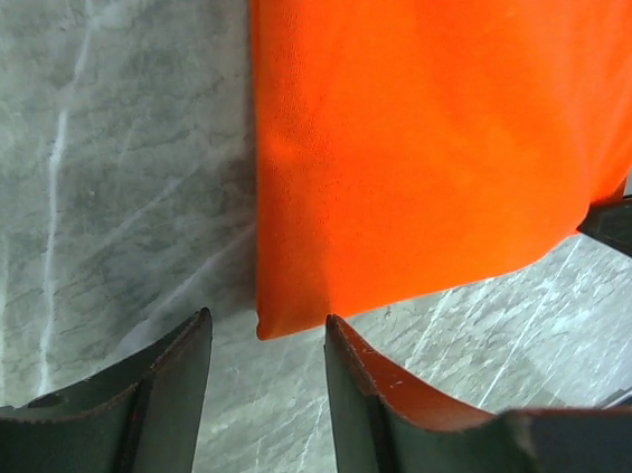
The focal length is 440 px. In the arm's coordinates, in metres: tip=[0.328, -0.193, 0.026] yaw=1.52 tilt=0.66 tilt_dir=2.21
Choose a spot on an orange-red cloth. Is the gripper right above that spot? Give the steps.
Orange-red cloth: pixel (441, 139)
Where the gripper would land: (251, 306)
Error right in the image ≈ 0.077 m
Error up in the image ≈ 0.054 m
Image right, in the arm's axes = (cos(yaw), sin(yaw)) = (cos(1.52), sin(1.52)) = (0.051, 0.999)
Image up, in the arm's axes = (-sin(yaw), cos(yaw)) = (-0.999, 0.051)
Move = error right * image right + error up * image up = 0.077 * (0.051, 0.999) + 0.054 * (-0.999, 0.051) = (-0.050, 0.080) m
Goal = tip + move = (0.328, -0.193) + (-0.050, 0.080) = (0.278, -0.113) m
Distance to move = sqrt((-0.050)^2 + 0.080^2) = 0.094 m
Lined up (within 0.02 m)? 0.094 >= 0.02, so no
